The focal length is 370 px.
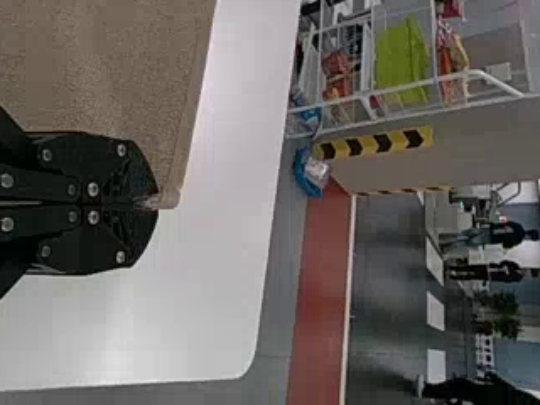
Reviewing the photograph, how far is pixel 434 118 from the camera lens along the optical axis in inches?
84.00

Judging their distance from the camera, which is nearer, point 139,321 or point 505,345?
point 139,321

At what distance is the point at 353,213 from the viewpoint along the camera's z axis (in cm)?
329.9

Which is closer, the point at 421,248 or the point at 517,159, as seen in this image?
the point at 517,159

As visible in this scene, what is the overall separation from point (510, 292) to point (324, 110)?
1380.0 centimetres

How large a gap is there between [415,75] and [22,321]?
1692 millimetres

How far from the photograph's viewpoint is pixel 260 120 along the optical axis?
0.548 m

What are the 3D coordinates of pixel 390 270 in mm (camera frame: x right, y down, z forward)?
(1417, 802, 4261)

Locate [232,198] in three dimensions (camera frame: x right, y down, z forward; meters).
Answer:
(-0.049, -0.006, 0.476)

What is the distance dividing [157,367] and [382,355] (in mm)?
3895

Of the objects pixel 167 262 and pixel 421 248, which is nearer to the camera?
pixel 167 262

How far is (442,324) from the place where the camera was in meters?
7.231

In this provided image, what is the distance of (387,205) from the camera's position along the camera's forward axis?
4319mm

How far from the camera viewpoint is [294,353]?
2.220 meters

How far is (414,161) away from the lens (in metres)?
2.457

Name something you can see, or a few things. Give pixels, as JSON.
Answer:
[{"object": "towel", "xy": [95, 68]}]

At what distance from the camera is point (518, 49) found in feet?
6.729

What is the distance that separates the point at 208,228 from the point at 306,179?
1926mm
